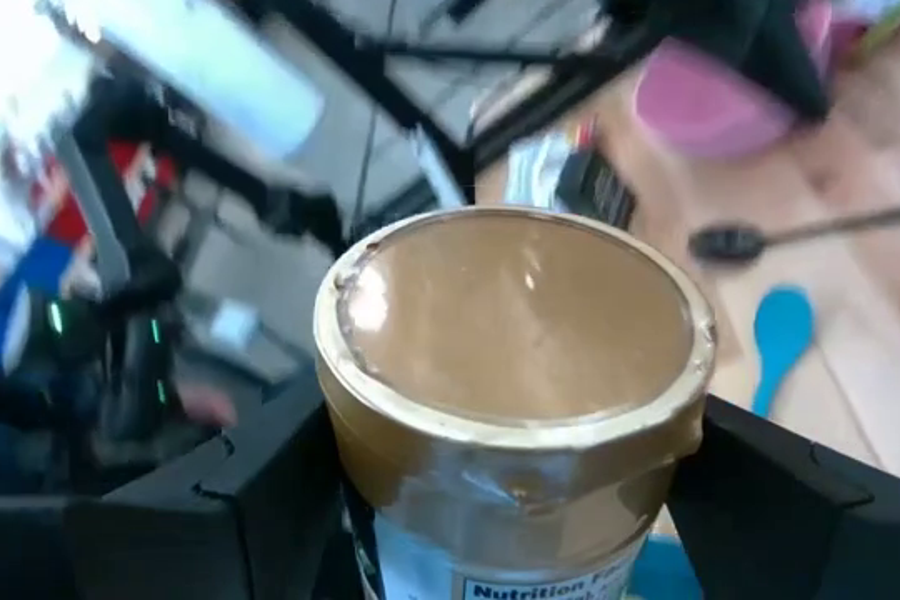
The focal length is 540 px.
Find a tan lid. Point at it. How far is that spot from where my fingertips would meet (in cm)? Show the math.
Where the fingertips would meet: at (501, 395), depth: about 10.9 cm
Tan lid: at (517, 330), depth: about 8.0 cm
Ahead = object depth - fingertip depth = 8.0 - 10.9 = -2.9 cm
Right of the fingertips: about 0.0 cm
Down from the fingertips: about -1.4 cm
Straight-line distance = sqrt(ahead^2 + right^2 + down^2) = sqrt((-2.9)^2 + 0.0^2 + (-1.4)^2) = 3.2 cm
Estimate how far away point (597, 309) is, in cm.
8.3
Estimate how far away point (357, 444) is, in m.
0.075
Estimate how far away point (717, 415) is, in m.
0.082
